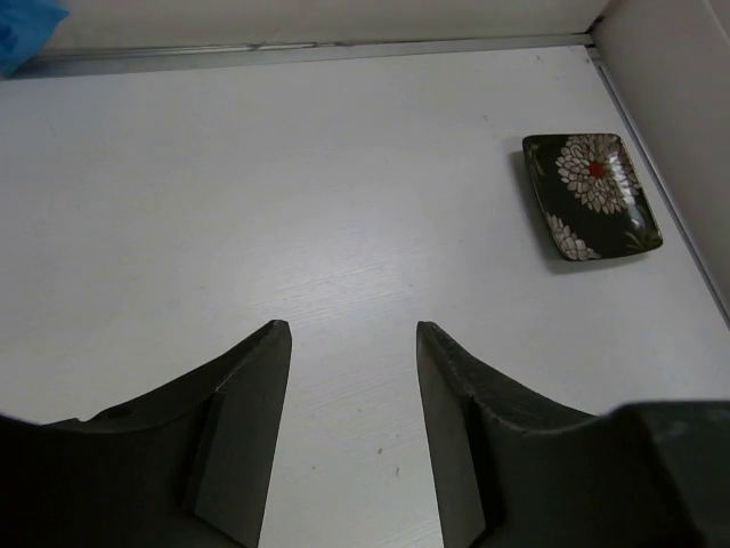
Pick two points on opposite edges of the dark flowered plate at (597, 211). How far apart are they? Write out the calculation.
True size ≈ 19.1 cm
Edge pixels: (567, 134), (614, 257)
Apparent size = √((614 − 567)² + (257 − 134)²) = 132 px
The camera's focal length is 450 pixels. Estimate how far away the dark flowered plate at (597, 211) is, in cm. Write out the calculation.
Distance from the camera = focal length × true size / apparent size = 450 × 19.1 / 132 = 65.1 cm
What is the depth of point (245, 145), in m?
0.524
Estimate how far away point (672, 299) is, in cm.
64.6
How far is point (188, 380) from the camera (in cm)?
9.3
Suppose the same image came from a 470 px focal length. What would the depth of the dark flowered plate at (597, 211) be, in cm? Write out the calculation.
Distance from the camera = focal length × true size / apparent size = 470 × 19.1 / 132 = 68.0 cm
